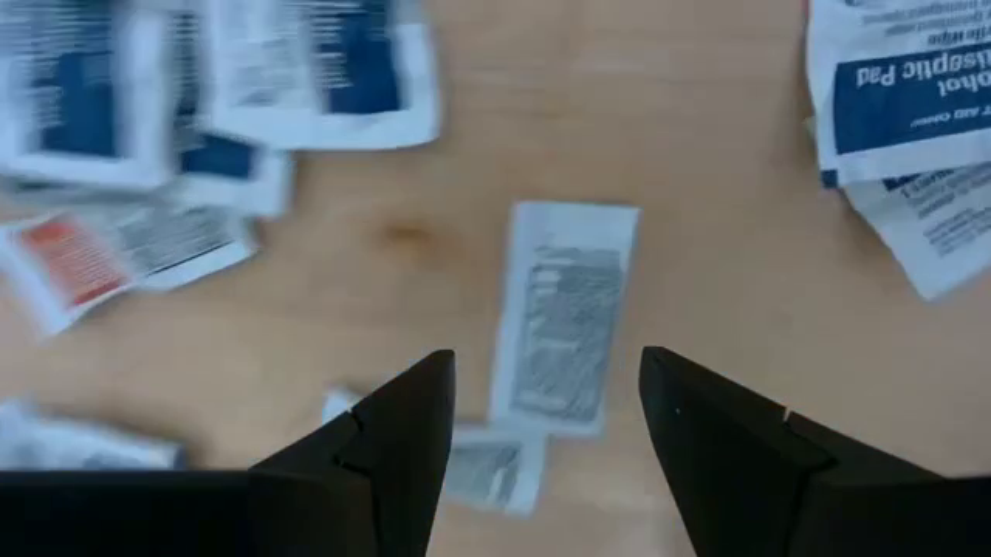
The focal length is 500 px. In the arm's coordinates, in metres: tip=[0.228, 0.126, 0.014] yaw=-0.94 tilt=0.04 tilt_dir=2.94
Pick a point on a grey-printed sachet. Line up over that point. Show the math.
Grey-printed sachet: pixel (561, 314)
Where the gripper would land: (540, 330)
Offset right in the picture ≈ 0.004 m
Offset up in the picture ≈ 0.004 m
Picture right, in the arm's axes = (cos(yaw), sin(yaw)) = (cos(-0.94), sin(-0.94)) = (0.590, -0.808)
Picture up, in the arm's axes = (-sin(yaw), cos(yaw)) = (0.808, 0.590)
Move = offset right × picture right + offset up × picture up = 0.004 × (0.590, -0.808) + 0.004 × (0.808, 0.590) = (0.006, -0.001) m
Goal = tip + move = (0.228, 0.126) + (0.006, -0.001) = (0.234, 0.125) m
Length of the move = √(0.006² + (-0.001)²) = 0.006 m
Lined up already (within 0.02 m)? 0.006 < 0.02, so yes
